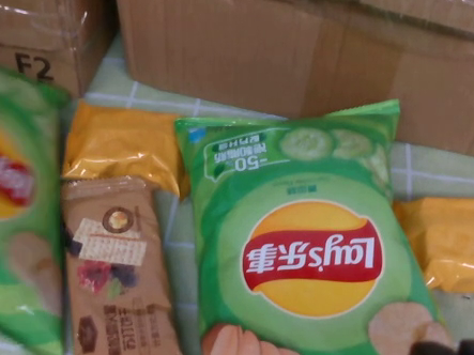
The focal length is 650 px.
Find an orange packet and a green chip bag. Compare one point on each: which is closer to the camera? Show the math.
Orange packet: at (469, 243), depth ≈ 35.8 cm
Green chip bag: at (317, 307), depth ≈ 30.1 cm
Depths: 30.1 < 35.8
Closer to the camera: green chip bag
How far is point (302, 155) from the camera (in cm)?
35.0
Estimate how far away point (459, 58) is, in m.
0.37
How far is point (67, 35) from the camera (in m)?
0.41
